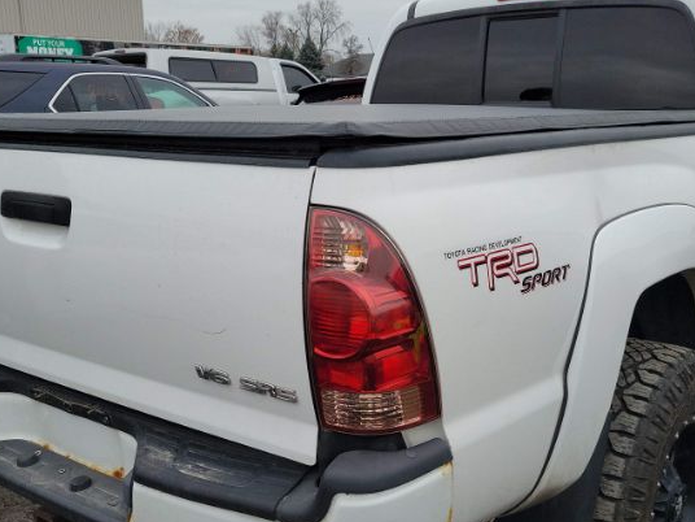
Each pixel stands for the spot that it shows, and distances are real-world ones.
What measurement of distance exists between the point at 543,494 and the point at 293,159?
1.01 meters

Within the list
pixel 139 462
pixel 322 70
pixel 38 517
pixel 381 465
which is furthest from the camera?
pixel 322 70

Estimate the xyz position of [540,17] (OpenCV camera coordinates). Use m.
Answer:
(0.88, -1.10, 3.64)

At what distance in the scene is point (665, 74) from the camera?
326 cm

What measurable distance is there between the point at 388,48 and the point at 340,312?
3051 millimetres

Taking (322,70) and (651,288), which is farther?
(322,70)

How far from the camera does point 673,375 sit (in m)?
2.24

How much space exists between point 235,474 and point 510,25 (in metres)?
2.72

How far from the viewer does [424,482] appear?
5.20ft

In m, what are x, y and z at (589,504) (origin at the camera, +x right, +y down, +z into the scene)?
(0.63, 0.63, 2.05)

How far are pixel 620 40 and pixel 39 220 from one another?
96.8 inches

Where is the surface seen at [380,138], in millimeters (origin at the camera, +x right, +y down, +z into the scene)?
(66, -242, 1595)

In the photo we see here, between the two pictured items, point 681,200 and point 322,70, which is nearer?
point 681,200

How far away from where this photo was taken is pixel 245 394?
175 cm

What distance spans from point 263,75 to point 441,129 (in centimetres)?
1529

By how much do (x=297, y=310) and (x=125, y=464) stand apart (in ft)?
2.44

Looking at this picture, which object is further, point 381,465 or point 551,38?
point 551,38

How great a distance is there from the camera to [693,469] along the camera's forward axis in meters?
2.51

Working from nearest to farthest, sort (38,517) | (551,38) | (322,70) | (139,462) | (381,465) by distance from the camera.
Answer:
(381,465)
(139,462)
(38,517)
(551,38)
(322,70)

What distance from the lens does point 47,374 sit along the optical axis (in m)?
2.20

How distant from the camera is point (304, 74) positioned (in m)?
17.3

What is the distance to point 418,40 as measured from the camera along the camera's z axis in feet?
13.7

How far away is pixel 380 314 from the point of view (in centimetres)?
155
